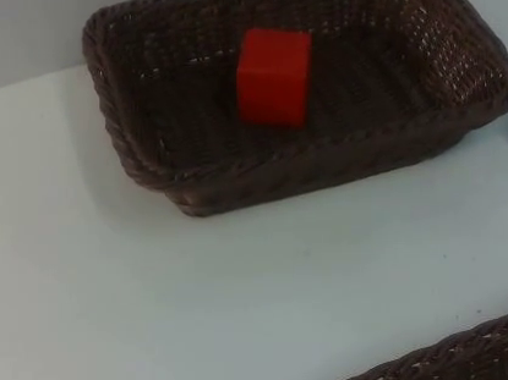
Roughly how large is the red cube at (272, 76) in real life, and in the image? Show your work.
Actual size: about 6.7 cm
Edge pixels: (268, 123), (276, 30)
Size in pixels = sqrt((276 - 268)^2 + (123 - 30)^2) = 93 px
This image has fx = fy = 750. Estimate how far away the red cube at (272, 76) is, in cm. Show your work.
Distance = focal length * actual size / size in pixels = 750 * 6.7 / 93 = 54.0 cm
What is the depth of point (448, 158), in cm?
59.1
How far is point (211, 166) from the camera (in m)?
0.48
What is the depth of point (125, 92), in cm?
54.4
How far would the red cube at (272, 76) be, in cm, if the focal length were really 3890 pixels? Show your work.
Distance = focal length * actual size / size in pixels = 3890 * 6.7 / 93 = 280.2 cm
